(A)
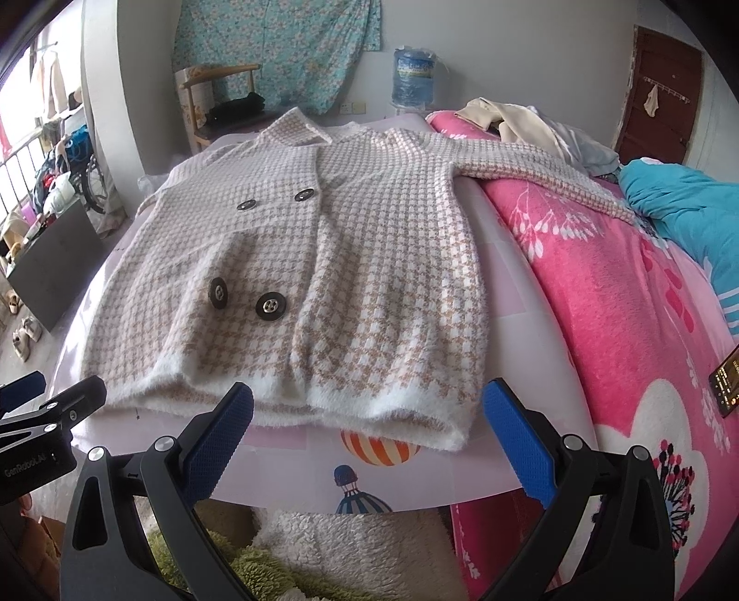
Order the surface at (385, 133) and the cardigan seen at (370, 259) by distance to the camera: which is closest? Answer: the cardigan seen at (370, 259)
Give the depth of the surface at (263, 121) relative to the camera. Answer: 105.2 centimetres
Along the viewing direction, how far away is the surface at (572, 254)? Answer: 26.6 centimetres
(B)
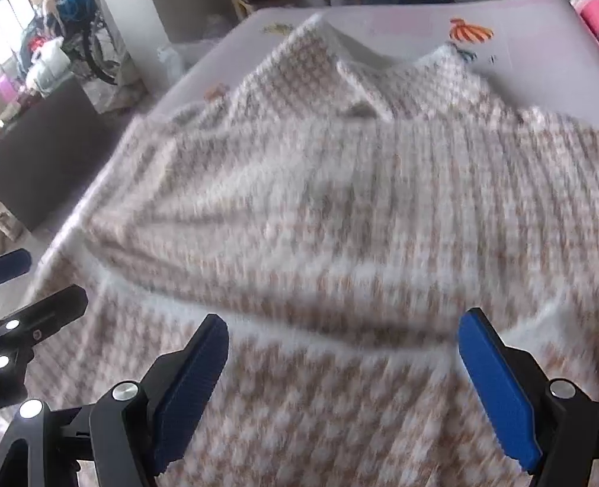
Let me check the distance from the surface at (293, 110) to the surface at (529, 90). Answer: 24.1 centimetres
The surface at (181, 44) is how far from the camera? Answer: 133.1 centimetres
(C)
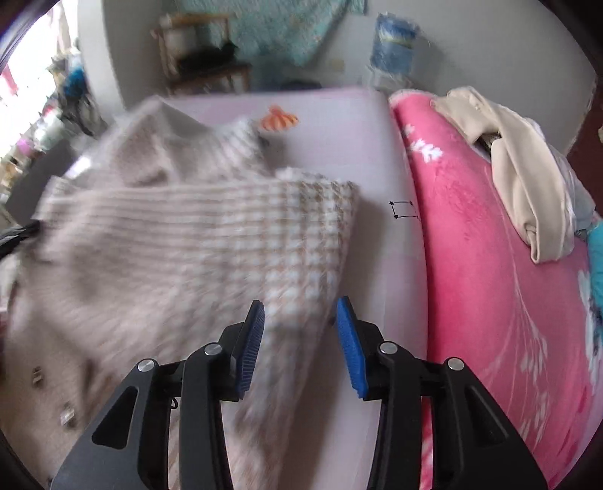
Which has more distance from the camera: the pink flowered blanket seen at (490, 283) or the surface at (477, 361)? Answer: the pink flowered blanket seen at (490, 283)
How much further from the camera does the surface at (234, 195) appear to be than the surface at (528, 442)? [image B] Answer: 18.8 centimetres
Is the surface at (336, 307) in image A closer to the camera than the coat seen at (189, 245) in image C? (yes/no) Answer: no
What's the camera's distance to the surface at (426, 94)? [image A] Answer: 135.0 centimetres
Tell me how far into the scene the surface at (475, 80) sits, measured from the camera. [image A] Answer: 137.6 centimetres
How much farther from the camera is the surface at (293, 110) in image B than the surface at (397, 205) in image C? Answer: 12.6 centimetres
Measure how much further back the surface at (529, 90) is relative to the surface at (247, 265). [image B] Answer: 8.3 centimetres
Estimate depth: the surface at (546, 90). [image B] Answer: 27.8 centimetres
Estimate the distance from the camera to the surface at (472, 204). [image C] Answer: 18.8 centimetres
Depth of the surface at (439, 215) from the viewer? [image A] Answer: 31.2 centimetres
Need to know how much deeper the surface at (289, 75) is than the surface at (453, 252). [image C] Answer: 105.9 centimetres
